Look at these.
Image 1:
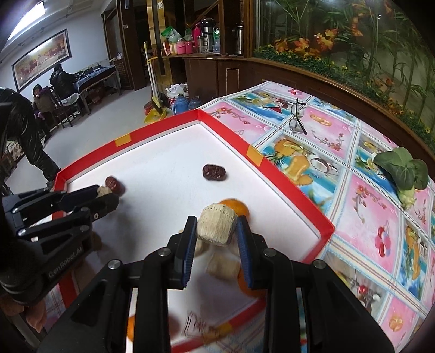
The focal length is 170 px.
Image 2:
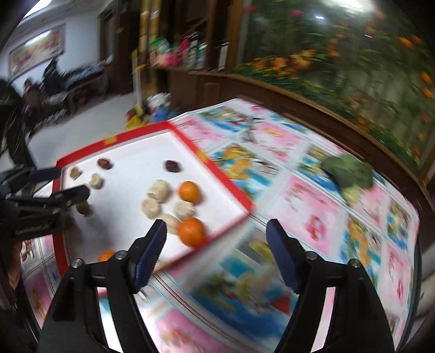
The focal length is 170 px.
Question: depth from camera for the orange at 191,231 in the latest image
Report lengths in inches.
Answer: I'd estimate 6.6 inches.

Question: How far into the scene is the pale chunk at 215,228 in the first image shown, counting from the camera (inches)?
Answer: Around 4.3 inches.

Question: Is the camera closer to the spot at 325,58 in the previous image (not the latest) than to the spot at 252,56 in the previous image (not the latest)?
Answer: yes

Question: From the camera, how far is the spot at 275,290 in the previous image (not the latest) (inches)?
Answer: Around 2.0 inches.

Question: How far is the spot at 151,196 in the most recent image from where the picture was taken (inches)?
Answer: Roughly 8.4 inches from the viewpoint.

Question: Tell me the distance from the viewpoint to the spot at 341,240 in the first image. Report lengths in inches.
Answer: I'd say 5.4 inches.

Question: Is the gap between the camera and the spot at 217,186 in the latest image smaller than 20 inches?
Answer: yes

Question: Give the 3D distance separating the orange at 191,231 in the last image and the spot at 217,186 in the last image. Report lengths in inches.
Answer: Somewhere around 3.9 inches.

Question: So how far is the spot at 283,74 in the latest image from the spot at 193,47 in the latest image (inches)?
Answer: The distance is about 37.5 inches.

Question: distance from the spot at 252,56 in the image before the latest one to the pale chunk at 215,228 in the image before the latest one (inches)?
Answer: Estimated: 52.5 inches.

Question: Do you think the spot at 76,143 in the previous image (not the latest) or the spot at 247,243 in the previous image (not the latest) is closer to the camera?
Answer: It looks like the spot at 247,243 in the previous image (not the latest) is nearer.

